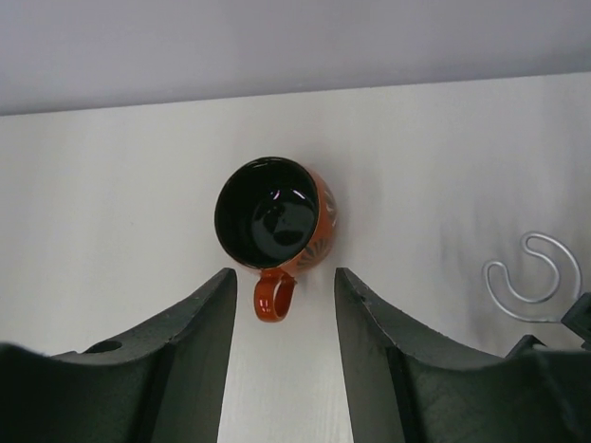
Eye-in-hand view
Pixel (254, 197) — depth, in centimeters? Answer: Approximately 27.1 cm.
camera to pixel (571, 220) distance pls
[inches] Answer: Approximately 9.5 in.
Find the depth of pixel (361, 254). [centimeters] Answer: Approximately 27.2 cm.
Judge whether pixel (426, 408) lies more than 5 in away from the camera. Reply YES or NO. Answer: NO.
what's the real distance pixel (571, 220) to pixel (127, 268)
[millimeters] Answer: Approximately 338 mm.
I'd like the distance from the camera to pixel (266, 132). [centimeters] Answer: Approximately 31.3 cm.
